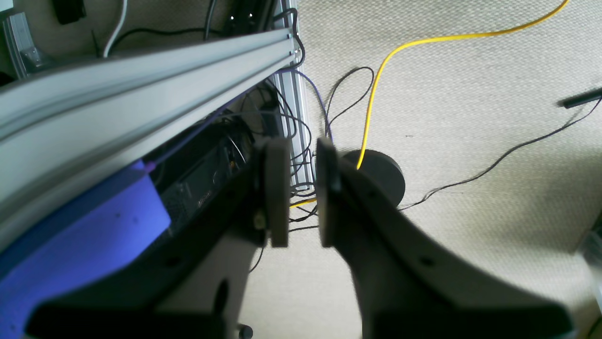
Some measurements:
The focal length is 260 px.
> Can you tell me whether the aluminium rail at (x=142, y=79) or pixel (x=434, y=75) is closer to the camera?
The aluminium rail at (x=142, y=79) sits closer.
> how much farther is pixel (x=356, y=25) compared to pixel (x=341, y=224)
Roughly 456 millimetres.
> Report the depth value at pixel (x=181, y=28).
It's about 646 millimetres away.
